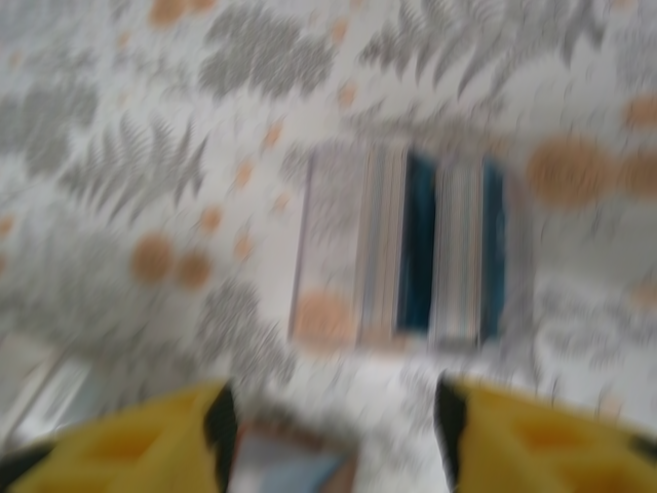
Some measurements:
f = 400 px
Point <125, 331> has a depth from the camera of 300 mm.
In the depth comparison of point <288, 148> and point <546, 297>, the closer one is point <546, 297>.
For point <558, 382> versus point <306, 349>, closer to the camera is point <558, 382>.
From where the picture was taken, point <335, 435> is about 237 mm away.
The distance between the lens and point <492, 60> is 263 mm.
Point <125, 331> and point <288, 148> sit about 184 mm from each other.
